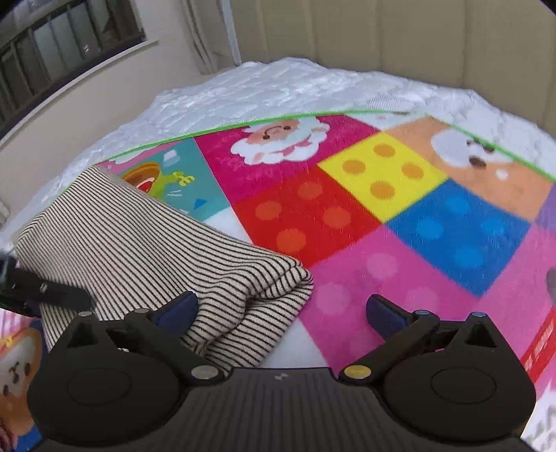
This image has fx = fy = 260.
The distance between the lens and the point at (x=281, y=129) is 30.9 cm.
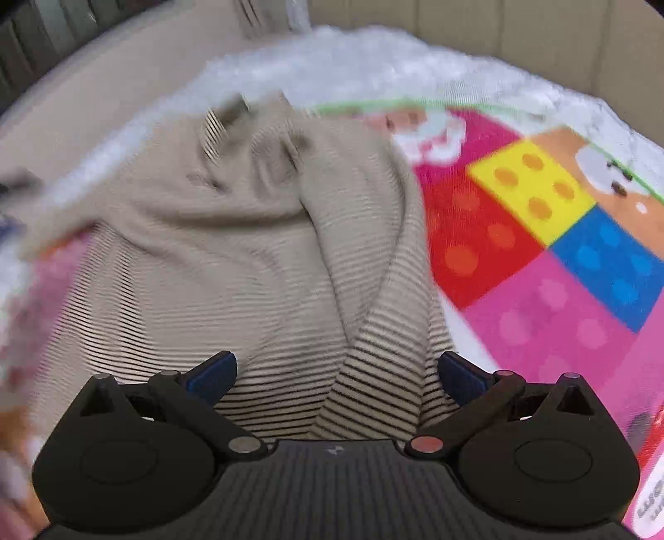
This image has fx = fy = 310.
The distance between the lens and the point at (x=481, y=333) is 16.1 cm.
